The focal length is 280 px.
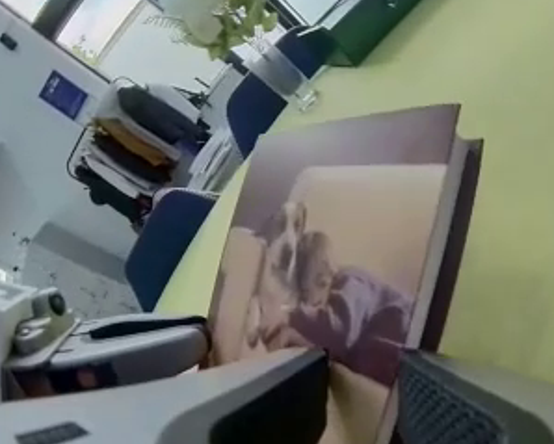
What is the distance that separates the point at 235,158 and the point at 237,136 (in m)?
1.489

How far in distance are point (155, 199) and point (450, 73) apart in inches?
91.18

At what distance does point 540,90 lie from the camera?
0.456 ft

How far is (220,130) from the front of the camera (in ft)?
7.442

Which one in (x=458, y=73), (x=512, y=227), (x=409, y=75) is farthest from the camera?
(x=409, y=75)

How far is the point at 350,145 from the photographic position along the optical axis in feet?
0.378

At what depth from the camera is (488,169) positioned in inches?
6.19

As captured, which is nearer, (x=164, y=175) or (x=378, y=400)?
(x=378, y=400)

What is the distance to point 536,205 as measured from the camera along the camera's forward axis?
0.391 ft

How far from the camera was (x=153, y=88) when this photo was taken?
2.407 m

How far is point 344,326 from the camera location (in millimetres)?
107

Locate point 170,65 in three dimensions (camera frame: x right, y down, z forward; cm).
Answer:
(-122.2, -162.9, 286.8)

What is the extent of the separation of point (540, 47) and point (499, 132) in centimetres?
10.9

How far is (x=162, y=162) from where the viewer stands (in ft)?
8.373

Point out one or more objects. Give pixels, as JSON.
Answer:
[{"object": "cover", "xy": [344, 251]}]

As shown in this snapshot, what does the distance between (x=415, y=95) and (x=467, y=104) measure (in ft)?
0.249

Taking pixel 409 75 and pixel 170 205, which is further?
pixel 170 205

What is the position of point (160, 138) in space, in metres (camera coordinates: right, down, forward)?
(-1.084, -0.743, 2.581)
